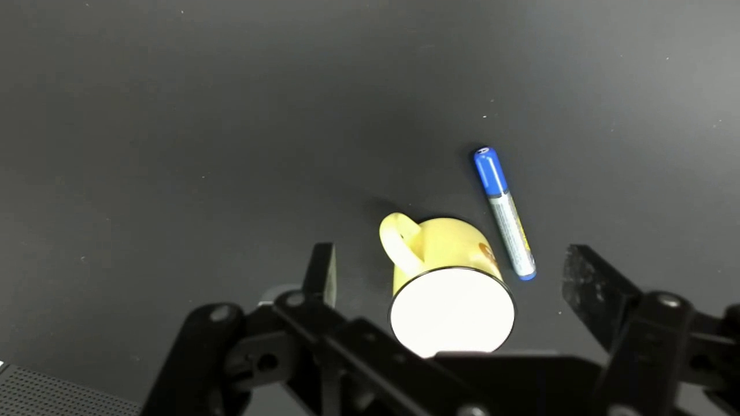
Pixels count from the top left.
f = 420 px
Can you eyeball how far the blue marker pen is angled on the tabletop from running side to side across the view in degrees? 65 deg
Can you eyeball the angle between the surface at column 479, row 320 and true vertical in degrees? 83 deg
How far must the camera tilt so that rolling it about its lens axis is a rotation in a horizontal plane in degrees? 28 deg
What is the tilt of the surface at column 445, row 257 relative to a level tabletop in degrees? 87 deg
